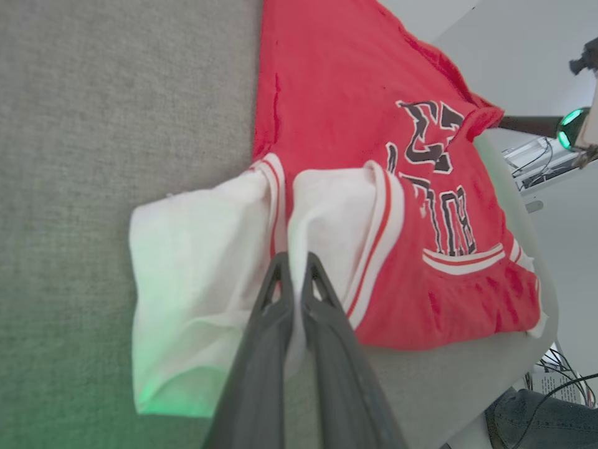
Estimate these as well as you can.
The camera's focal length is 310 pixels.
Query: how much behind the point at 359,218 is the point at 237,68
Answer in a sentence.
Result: In this image, the point at 237,68 is behind the point at 359,218 by roughly 4.0 cm.
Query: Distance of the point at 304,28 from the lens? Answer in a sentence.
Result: Measured from the camera, the point at 304,28 is 18.7 cm away.
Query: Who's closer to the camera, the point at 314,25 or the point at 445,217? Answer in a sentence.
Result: Comparing how far the point at 314,25 and the point at 445,217 are from the camera, the nearer is the point at 314,25.
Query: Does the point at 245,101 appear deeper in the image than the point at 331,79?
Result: nope
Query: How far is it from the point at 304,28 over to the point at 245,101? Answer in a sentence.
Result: A straight line from the point at 304,28 to the point at 245,101 would be 7.9 cm long.
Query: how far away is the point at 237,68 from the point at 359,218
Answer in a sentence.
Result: A string stretched from the point at 359,218 to the point at 237,68 would measure 10.0 cm.
